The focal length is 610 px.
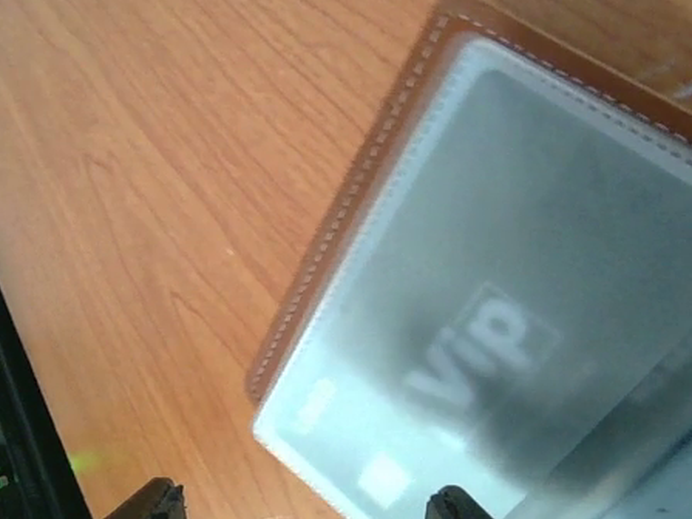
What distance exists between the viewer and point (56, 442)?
28.5 cm

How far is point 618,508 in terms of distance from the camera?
9.5 cm

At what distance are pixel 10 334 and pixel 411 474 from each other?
0.938 ft

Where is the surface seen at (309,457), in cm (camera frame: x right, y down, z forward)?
(-0.8, 4.3, 12.7)

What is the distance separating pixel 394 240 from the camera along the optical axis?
0.117 metres

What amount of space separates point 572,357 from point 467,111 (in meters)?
0.044

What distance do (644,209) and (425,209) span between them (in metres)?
0.036

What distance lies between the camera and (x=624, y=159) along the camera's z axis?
0.092 m

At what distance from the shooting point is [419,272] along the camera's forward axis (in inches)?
4.50

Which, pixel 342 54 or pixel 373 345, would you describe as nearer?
pixel 373 345

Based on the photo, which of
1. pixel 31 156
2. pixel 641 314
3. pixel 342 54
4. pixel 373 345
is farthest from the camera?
pixel 31 156

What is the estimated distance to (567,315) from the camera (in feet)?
0.322

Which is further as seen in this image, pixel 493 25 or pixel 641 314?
pixel 493 25

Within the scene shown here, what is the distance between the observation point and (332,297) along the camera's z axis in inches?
4.88

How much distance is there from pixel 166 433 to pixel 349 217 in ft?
0.377

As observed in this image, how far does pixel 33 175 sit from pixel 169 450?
16.4 cm

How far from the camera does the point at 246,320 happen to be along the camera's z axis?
0.178 m

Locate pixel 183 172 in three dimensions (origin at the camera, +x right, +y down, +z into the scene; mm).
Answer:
(-54, -29, 199)

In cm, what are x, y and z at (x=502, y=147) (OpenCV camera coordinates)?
(2.6, -1.8, 10.4)

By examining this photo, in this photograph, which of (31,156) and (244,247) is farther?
(31,156)

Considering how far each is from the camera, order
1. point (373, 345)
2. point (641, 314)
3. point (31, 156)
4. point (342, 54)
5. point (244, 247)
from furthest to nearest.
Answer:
point (31, 156) → point (244, 247) → point (342, 54) → point (373, 345) → point (641, 314)

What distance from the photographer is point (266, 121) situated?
0.559 ft

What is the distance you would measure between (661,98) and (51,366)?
271 mm
